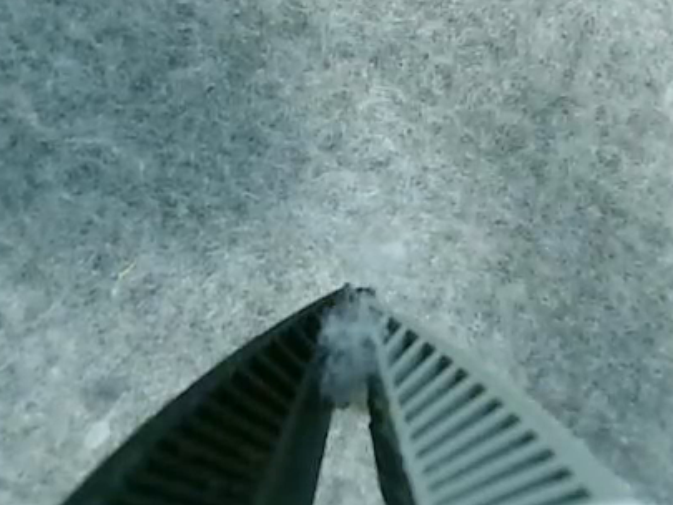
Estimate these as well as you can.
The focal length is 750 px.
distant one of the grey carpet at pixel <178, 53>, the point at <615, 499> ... the grey carpet at pixel <178, 53>
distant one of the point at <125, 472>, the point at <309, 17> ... the point at <309, 17>
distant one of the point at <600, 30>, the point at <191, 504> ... the point at <600, 30>
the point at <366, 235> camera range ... 168 millimeters
